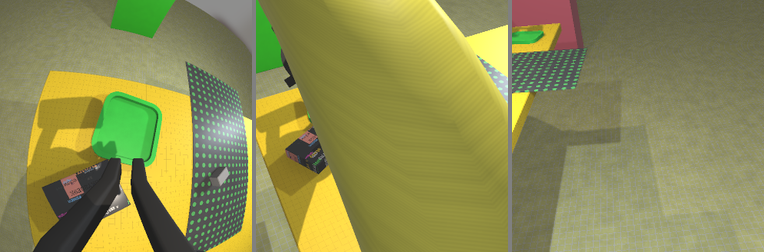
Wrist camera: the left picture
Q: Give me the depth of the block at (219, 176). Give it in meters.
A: about 0.205 meters
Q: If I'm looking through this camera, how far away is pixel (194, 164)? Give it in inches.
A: about 9.0 inches
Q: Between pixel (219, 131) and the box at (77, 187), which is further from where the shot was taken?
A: pixel (219, 131)
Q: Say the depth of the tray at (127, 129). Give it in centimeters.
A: about 21.3 centimeters
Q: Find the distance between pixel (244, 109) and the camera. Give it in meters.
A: about 1.392 meters
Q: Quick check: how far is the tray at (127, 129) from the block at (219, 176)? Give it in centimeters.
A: about 20.6 centimeters
